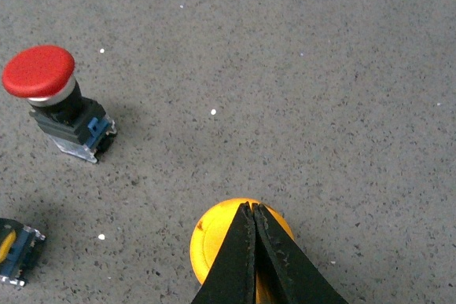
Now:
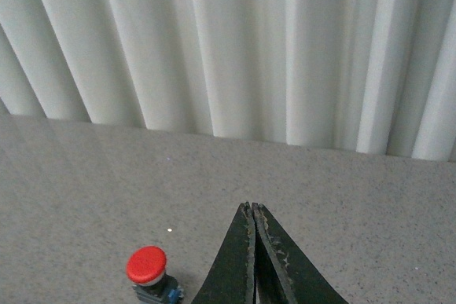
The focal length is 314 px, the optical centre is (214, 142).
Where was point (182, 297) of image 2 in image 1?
[114, 133]
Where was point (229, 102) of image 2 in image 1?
out of view
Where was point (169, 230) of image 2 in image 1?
[101, 51]
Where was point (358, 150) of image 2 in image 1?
out of view
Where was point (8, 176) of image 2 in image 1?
out of view
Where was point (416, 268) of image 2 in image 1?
[438, 104]
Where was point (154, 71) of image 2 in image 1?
out of view
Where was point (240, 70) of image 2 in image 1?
out of view
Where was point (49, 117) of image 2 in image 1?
out of view
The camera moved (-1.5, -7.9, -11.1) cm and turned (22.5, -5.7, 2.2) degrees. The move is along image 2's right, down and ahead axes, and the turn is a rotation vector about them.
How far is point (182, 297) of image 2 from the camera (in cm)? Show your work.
Same point in image 1: (114, 133)
Lens distortion: small
Corrected for the turn = (114, 133) rotated by (-22.5, 5.7, -2.2) degrees = (144, 264)
Shift in x = 144 − 182 = -38 px
Pixels from centre = 144 − 214 = -70 px
Depth = (focal length × move right − pixels from centre × move ahead) / shift = (314 × (-1.5) − (-70) × (-11.1)) / (-38) = (-471 − 777) / (-38) = -1248 / (-38) = 32.8 cm
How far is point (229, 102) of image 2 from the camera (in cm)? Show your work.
Same point in image 1: out of view, so can't triangulate
Depth by eye ≈ 56.6 cm
